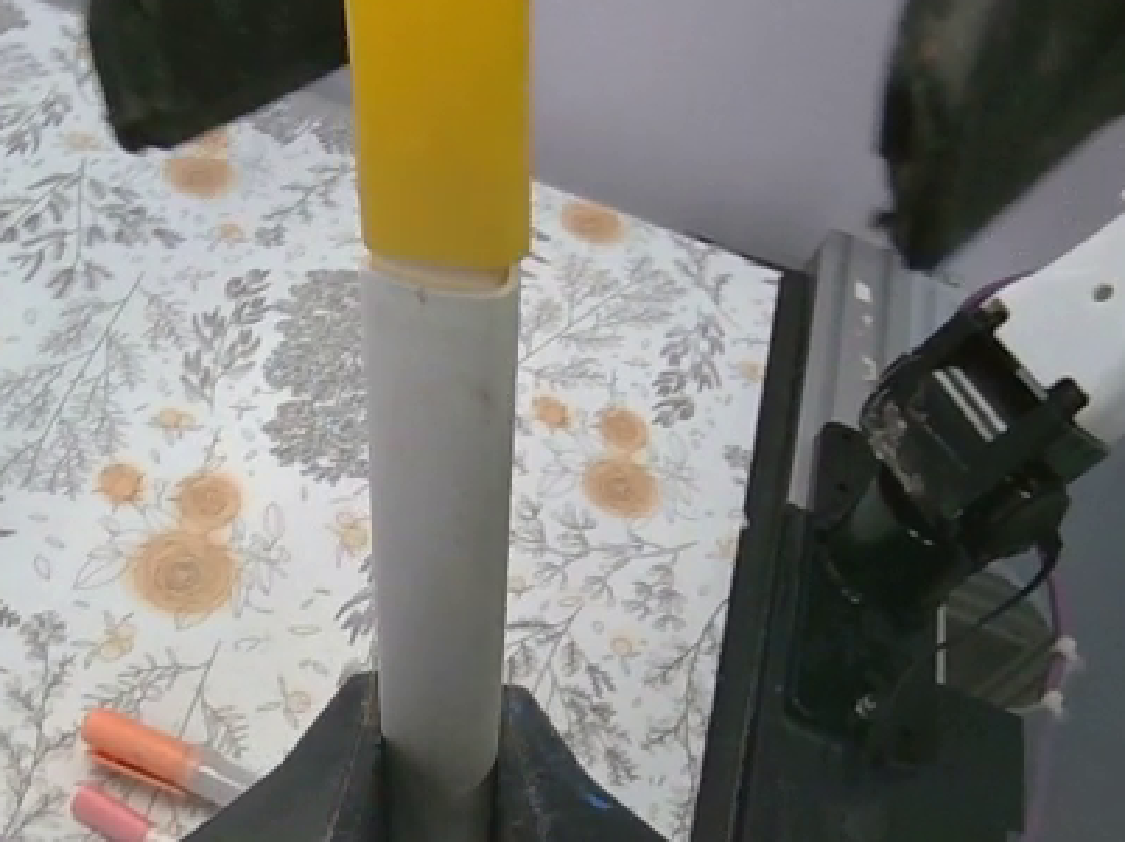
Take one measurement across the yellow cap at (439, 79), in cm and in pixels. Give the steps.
Real size ≈ 1.2 cm
Opposite edges: (354, 79), (527, 79)
Size in pixels = 527 − 354 = 173 px
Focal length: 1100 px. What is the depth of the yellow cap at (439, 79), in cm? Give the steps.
Depth = focal length × real size ÷ size in pixels = 1100 × 1.2 ÷ 173 = 7.6 cm
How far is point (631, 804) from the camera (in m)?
0.447
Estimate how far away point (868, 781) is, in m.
0.478
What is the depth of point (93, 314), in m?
0.543
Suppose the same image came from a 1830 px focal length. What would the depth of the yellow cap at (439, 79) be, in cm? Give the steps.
Depth = focal length × real size ÷ size in pixels = 1830 × 1.2 ÷ 173 = 12.7 cm
